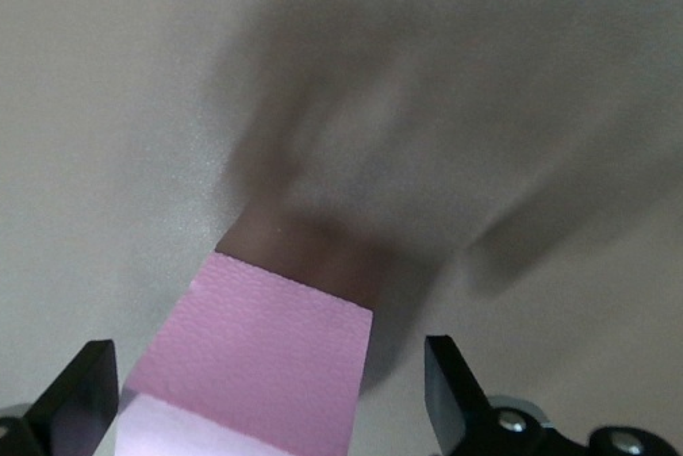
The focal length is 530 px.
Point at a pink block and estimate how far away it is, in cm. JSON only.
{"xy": [257, 353], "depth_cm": 14.7}
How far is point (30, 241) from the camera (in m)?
0.201
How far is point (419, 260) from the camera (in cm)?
16.4
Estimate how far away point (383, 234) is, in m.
0.163
